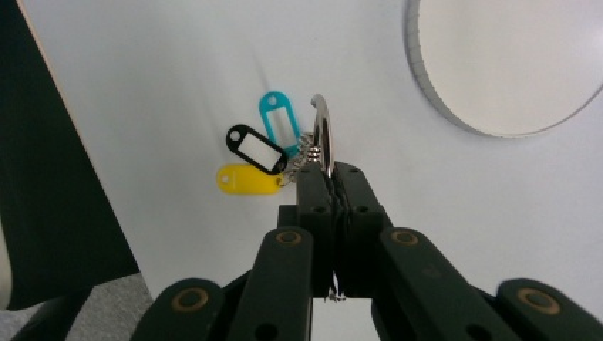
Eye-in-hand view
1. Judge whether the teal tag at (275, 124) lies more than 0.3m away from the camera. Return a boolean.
False
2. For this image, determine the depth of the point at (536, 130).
From the look of it, the point at (536, 130) is 0.237m from the camera.
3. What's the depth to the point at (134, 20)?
In this image, the depth of the point at (134, 20) is roughly 0.198m.
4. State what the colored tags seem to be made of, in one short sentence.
The tags seem to be made of plastic.
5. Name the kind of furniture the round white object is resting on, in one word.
Table
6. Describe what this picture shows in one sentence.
A dark robotic gripper holds a metal clip with blue, black and yellow tags attached, above a white surface with a round white object nearby.
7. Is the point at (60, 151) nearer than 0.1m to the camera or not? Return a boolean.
False
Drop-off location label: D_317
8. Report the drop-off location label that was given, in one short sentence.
The drop-off location label is D_317.
